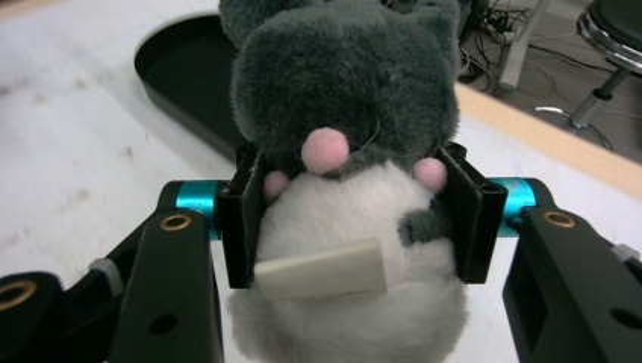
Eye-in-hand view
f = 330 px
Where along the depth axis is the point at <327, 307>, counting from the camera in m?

The depth is 0.080 meters.

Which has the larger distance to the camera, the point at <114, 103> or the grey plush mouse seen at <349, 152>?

The point at <114, 103>.

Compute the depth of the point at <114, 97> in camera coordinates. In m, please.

0.331 meters.

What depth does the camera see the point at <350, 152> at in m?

The camera is 0.094 meters from the point at <350, 152>.

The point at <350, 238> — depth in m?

0.081 meters, roughly.

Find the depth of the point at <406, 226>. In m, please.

Close to 0.086 meters.

